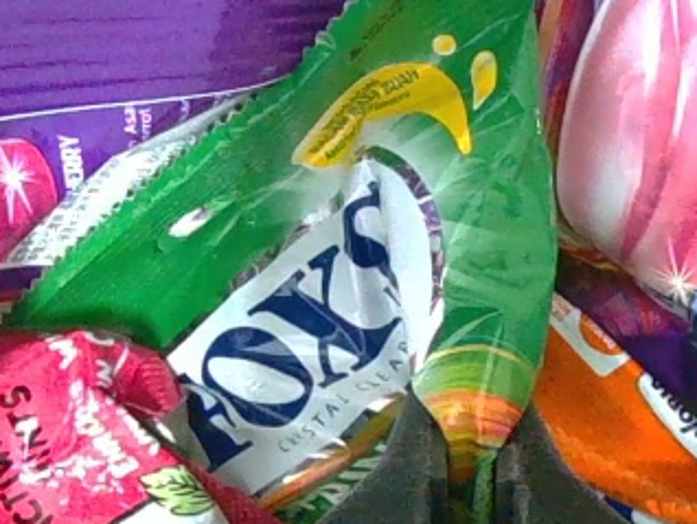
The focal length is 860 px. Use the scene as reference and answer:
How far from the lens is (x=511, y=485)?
3.82 inches

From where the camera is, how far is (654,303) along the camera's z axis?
13.0 cm

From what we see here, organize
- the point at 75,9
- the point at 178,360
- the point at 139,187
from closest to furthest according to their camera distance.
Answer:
the point at 75,9
the point at 139,187
the point at 178,360

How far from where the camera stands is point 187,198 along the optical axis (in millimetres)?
126

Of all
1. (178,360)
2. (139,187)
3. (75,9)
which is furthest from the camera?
(178,360)

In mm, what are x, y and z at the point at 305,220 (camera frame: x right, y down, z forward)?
(-6, -6, 136)

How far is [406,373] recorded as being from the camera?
0.139 m

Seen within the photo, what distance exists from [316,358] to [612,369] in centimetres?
4.9

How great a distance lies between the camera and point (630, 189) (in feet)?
0.400

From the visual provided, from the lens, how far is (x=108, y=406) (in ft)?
0.428

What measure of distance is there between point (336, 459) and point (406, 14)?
0.069 m

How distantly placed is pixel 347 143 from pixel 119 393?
51 mm

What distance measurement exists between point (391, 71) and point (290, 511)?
0.231 feet

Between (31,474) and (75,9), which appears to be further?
(31,474)

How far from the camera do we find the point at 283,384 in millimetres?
141

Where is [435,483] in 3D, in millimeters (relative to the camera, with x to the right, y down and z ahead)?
(10, 26, 99)

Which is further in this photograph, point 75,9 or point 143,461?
point 143,461

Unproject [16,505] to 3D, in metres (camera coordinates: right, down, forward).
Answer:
(-0.047, 0.035, 0.128)

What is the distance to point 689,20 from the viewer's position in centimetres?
11.3

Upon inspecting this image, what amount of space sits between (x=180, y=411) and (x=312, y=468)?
23 millimetres

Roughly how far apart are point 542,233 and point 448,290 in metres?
0.016

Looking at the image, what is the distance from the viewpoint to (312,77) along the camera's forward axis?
12.1cm
